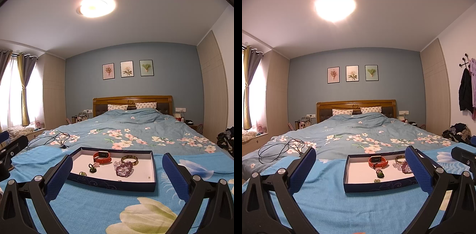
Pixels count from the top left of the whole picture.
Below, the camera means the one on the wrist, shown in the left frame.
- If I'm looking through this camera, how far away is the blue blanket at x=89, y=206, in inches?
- Somewhere near 6.8 inches.
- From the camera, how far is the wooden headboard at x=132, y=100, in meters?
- I'd say 2.365 meters.
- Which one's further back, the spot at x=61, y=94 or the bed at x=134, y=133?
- The spot at x=61, y=94 is more distant.
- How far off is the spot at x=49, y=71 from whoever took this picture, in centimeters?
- 226.6 centimeters from the camera.
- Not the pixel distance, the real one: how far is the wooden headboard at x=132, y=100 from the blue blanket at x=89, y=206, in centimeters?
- Approximately 229.2 centimeters.
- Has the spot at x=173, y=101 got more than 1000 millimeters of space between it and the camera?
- Yes
